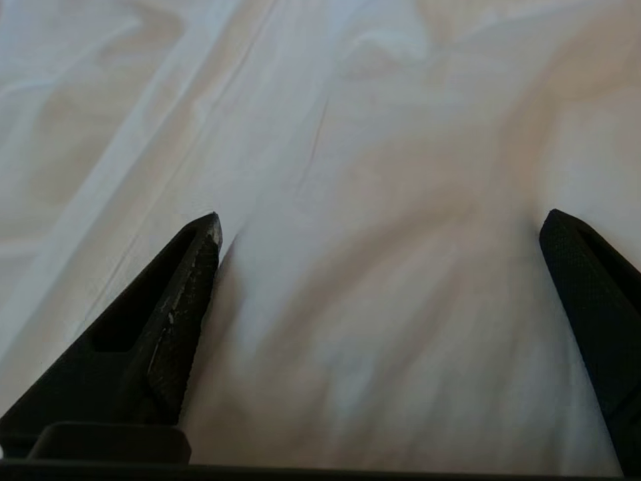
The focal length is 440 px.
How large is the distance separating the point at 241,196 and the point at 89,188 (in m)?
0.057

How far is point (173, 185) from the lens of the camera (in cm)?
16.3

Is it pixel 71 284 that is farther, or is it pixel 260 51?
pixel 260 51

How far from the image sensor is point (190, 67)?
0.601ft

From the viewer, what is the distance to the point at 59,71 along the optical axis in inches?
7.35

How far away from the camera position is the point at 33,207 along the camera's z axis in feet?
0.539

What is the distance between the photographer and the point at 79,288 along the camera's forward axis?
0.492 ft

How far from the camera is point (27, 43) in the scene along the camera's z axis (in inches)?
7.66

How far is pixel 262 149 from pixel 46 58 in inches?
4.14

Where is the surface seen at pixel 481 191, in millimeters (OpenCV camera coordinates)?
(52, -16, 138)

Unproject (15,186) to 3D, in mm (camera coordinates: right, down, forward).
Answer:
(-115, -21, 168)

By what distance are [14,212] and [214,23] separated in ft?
0.370

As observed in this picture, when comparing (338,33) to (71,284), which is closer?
(71,284)

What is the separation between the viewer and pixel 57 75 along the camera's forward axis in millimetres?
186

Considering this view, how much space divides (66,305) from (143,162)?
5.8cm

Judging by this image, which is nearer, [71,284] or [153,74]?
[71,284]

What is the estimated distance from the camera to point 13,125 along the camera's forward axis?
0.178 m

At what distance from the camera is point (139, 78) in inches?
7.20

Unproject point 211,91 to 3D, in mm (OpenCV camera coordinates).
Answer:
(-44, -61, 178)

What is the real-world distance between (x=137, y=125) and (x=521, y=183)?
144mm

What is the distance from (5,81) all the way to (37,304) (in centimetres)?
10.4
